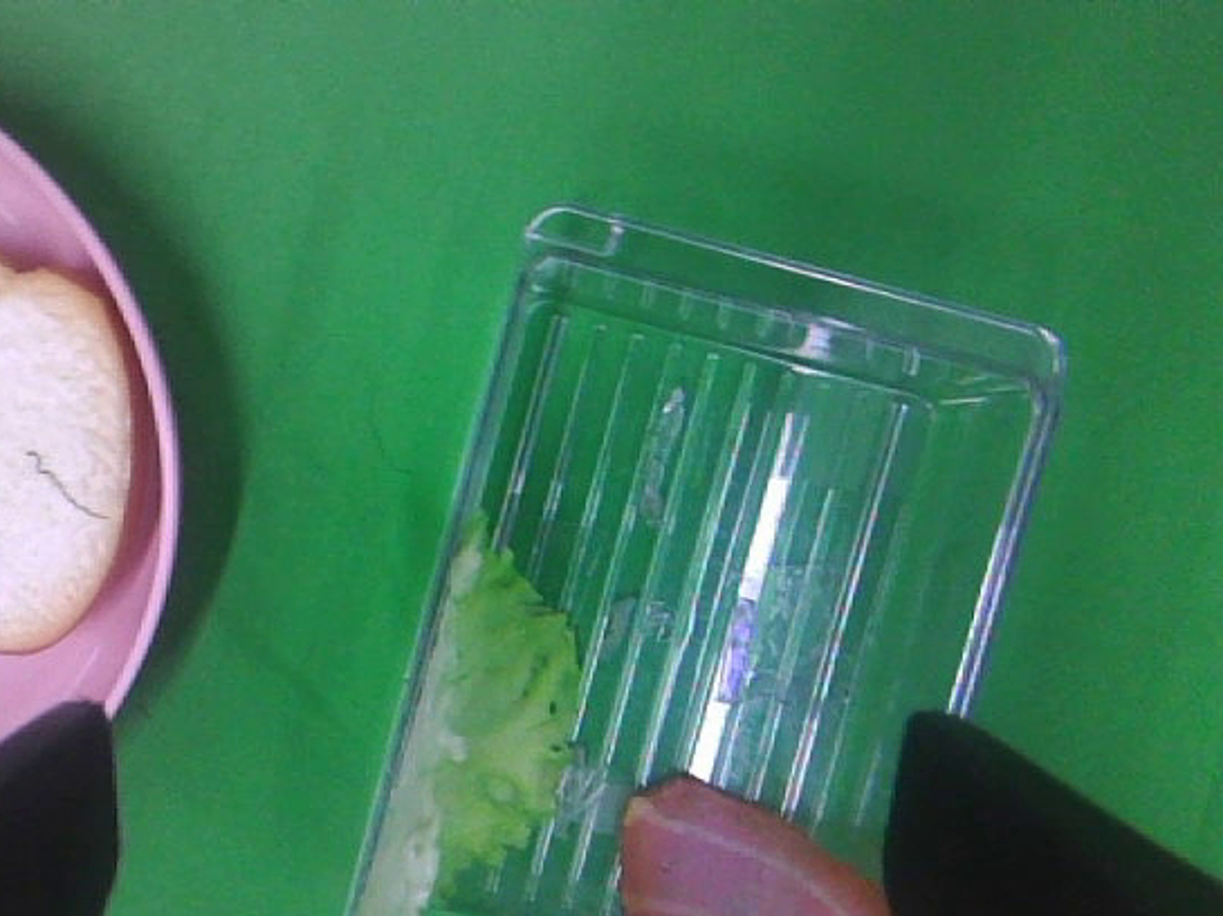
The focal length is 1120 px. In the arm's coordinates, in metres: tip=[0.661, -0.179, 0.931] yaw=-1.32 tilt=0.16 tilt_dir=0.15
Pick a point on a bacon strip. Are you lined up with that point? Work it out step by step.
Bacon strip: pixel (728, 887)
Spot straight below the gripper: (480, 472)
Gap right in the picture ≈ 0.071 m
Gap up in the picture ≈ -0.115 m
Picture right, in the arm's axes = (cos(yaw), sin(yaw)) = (cos(-1.32), sin(-1.32)) = (0.248, -0.969)
Picture up, in the arm's axes = (-sin(yaw), cos(yaw)) = (0.969, 0.248)
Move = gap right × picture right + gap up × picture up = 0.071 × (0.248, -0.969) + (-0.115) × (0.969, 0.248) = (-0.094, -0.097) m
Goal = tip + move = (0.661, -0.179) + (-0.094, -0.097) = (0.567, -0.276) m
Distance to move = √((-0.094)² + (-0.097)²) = 0.135 m
Lined up (within 0.02 m)? 0.135 ≥ 0.02, so no
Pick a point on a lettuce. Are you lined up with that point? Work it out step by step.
Lettuce: pixel (485, 762)
Spot straight below the gripper: (480, 472)
Gap right in the picture ≈ 0.002 m
Gap up in the picture ≈ -0.077 m
Picture right, in the arm's axes = (cos(yaw), sin(yaw)) = (cos(-1.32), sin(-1.32)) = (0.248, -0.969)
Picture up, in the arm's axes = (-sin(yaw), cos(yaw)) = (0.969, 0.248)
Move = gap right × picture right + gap up × picture up = 0.002 × (0.248, -0.969) + (-0.077) × (0.969, 0.248) = (-0.074, -0.021) m
Goal = tip + move = (0.661, -0.179) + (-0.074, -0.021) = (0.587, -0.200) m
Distance to move = √((-0.074)² + (-0.021)²) = 0.077 m
Lined up (within 0.02 m)? 0.077 ≥ 0.02, so no
